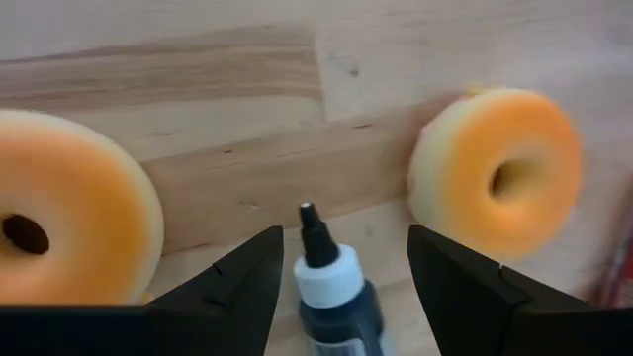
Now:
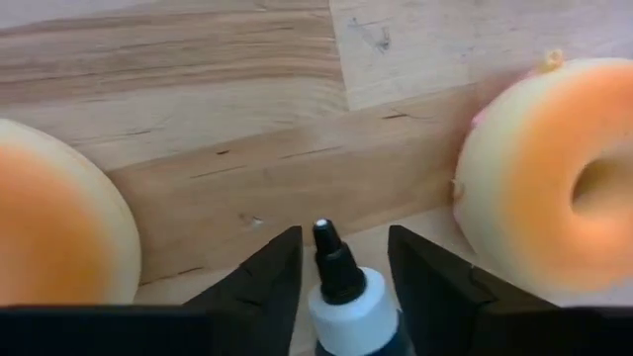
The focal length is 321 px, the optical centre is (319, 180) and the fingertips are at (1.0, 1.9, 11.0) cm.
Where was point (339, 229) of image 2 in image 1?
[319, 212]
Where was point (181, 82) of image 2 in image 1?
[200, 96]
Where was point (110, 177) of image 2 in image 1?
[143, 167]
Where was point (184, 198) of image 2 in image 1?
[198, 186]
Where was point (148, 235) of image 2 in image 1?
[170, 215]
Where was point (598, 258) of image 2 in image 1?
[510, 234]
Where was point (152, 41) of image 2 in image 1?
[180, 64]
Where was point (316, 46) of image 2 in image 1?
[303, 73]
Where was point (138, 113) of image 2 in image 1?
[167, 118]
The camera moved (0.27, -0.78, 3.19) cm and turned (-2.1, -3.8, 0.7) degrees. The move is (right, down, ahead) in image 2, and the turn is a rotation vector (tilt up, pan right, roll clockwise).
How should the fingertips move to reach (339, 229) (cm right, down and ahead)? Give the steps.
Match in image 1: (319, 212)
Lens distortion: small
With the camera's turn undone = (319, 212) rotated by (2.1, 3.8, -0.7) degrees = (341, 200)
Shift in y = 200 - 229 = -29 px
Pixels from centre = 200 - 180 = 20 px
Depth = (focal length × move down - pixels from centre × move ahead) / shift = (321 × (-0.78) - 20 × 3.19) / (-29) = (-250.38 - 63.8) / (-29) = -314.18 / (-29) = 10.8 cm
Right of the camera = (x - centre x) × depth / focal length = (339 - 319) × 10.8 / 321 = 0.7 cm
Down from the camera = (y - centre y) × depth / focal length = (229 - 180) × 10.8 / 321 = 1.6 cm
Offset = (right, down, depth) - fingertips = (0.7, 1.6, 10.8) - (1.0, 1.9, 11.0) = (-0.3, -0.3, -0.2) cm
Between the fingers? yes
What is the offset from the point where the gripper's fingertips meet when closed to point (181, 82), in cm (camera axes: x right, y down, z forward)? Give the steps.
Match in image 1: (200, 96)
Lens distortion: small
With the camera's turn undone = (200, 96) rotated by (2.1, 3.8, -0.7) degrees = (222, 87)
Shift in x = 222 - 181 = 41 px
Pixels from centre = 222 - 319 = -97 px
Depth = (focal length × move right - pixels from centre × move ahead) / shift = (321 × 0.27 - (-97) × 3.19) / 41 = (86.67 - (-309.43)) / 41 = 396.1 / 41 = 9.7 cm
Right of the camera = (x - centre x) × depth / focal length = (181 - 319) × 9.7 / 321 = -4.2 cm
Down from the camera = (y - centre y) × depth / focal length = (82 - 180) × 9.7 / 321 = -3.0 cm
Offset = (right, down, depth) - fingertips = (-4.2, -3.0, 9.7) - (1.0, 1.9, 11.0) = (-5.2, -4.9, -1.3) cm
Between the fingers? no
